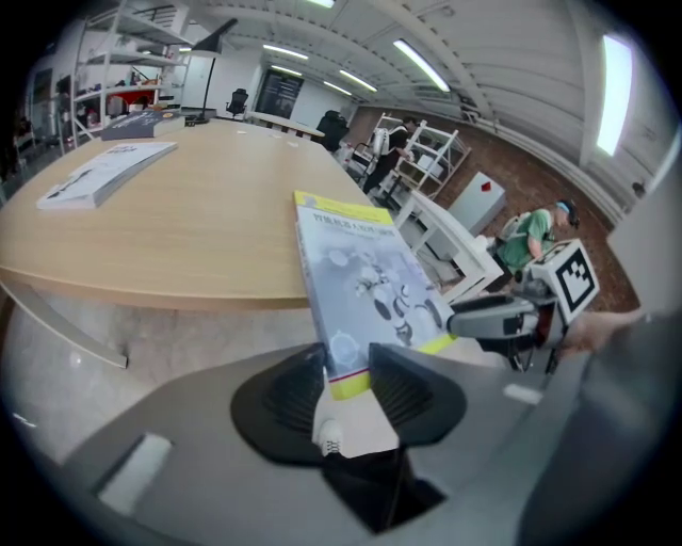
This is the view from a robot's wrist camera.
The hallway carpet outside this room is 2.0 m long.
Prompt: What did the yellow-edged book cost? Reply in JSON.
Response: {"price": null, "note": "can't tell from the photo"}

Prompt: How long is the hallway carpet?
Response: 2.0 m

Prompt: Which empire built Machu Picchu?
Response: The Inca Empire built Machu Picchu.

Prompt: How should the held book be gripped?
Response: Firmly but gently, without bending it.

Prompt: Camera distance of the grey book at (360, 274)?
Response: 6.9 in

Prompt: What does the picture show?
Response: A gripper holds a grey and yellow book beside a wooden table in a workshop-like room, with other books on the table and people in the background.

